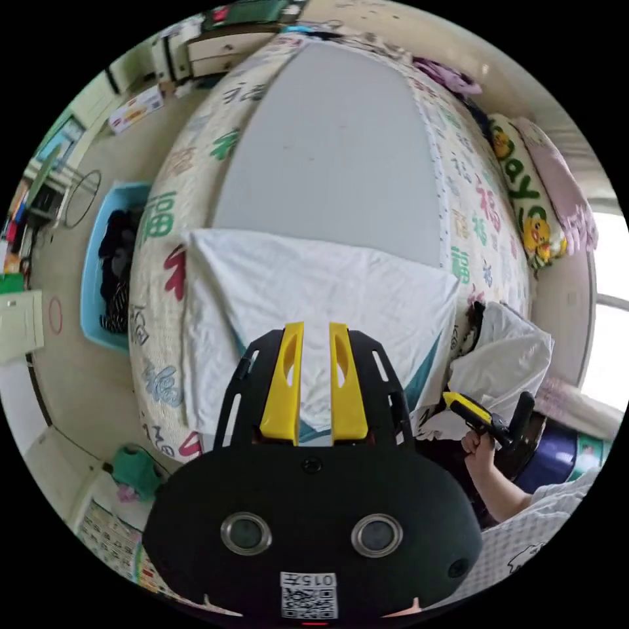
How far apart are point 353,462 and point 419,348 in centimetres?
34.3

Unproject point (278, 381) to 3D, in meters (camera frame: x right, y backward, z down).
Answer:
(-0.017, -0.080, 0.027)

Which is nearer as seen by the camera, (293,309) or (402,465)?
(402,465)

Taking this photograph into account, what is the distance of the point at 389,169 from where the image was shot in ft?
0.897

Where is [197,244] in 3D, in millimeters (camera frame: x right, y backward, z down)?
(-154, -197, -99)

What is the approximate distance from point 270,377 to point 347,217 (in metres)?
0.272

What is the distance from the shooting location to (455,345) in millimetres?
395

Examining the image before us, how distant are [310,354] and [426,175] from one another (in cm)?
48.1

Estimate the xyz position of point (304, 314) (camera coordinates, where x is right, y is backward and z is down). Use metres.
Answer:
(-0.017, -0.256, -0.009)

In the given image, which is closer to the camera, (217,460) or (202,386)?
(217,460)

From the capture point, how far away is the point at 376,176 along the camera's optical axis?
0.869ft

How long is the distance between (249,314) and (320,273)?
11.3 centimetres

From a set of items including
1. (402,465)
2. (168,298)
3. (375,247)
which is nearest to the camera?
(402,465)

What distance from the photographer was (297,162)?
0.232 m

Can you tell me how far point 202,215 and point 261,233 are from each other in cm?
10.9

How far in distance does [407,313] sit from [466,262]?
0.280 m

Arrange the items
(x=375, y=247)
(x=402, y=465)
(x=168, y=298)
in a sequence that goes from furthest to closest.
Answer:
1. (x=375, y=247)
2. (x=168, y=298)
3. (x=402, y=465)

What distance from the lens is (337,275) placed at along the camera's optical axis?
26.2 centimetres

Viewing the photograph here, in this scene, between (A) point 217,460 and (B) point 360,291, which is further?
(B) point 360,291

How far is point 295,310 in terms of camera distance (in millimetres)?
251

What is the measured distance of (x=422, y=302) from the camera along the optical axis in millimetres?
319

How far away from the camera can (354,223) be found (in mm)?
267

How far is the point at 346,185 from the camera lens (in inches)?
10.04
